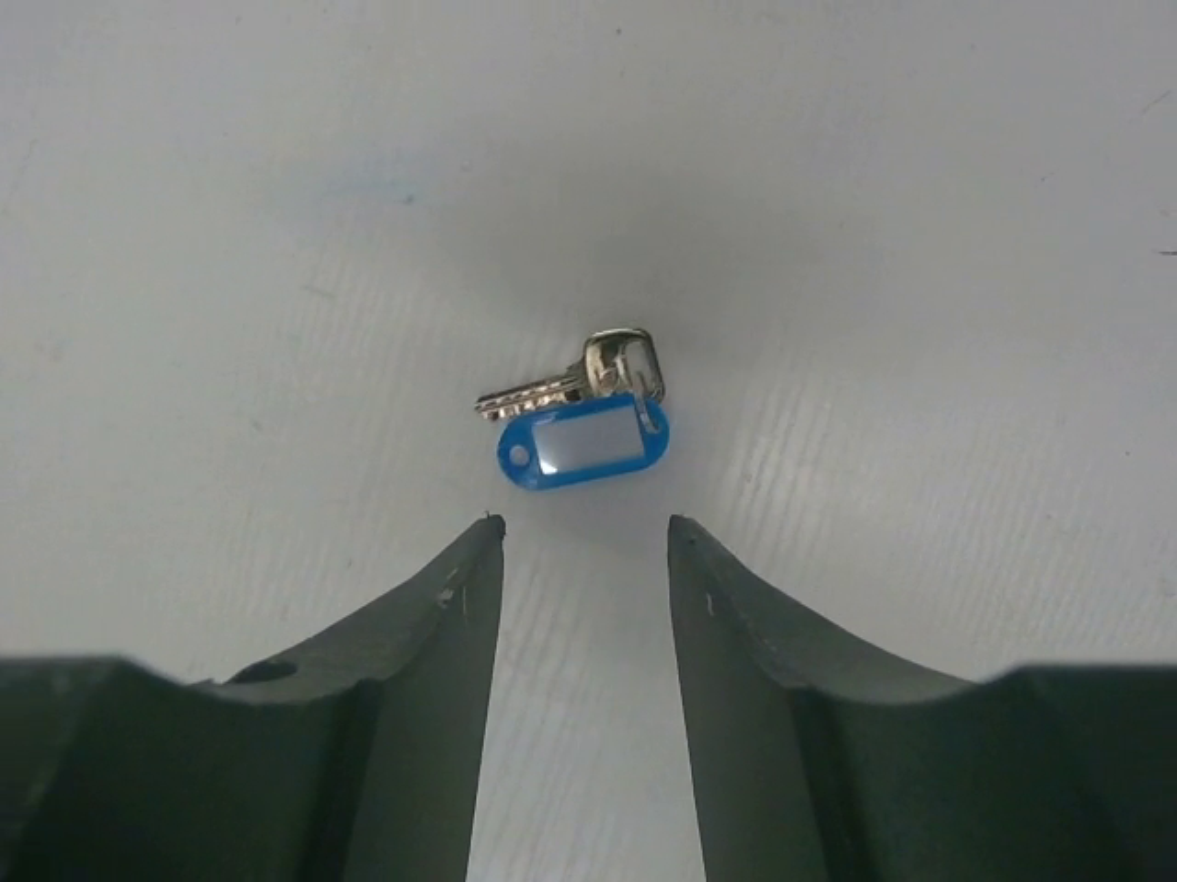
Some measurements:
is the blue tag too wide for a gripper opening of 1.1 cm? Reply YES or NO.
YES

the spot where the blue tag @ column 594, row 440 is: what camera-relative move (left/right, up/down, forward/back) gets the silver key @ column 618, row 362 there?
left: 0.7 cm, down: 2.1 cm, forward: 0.2 cm

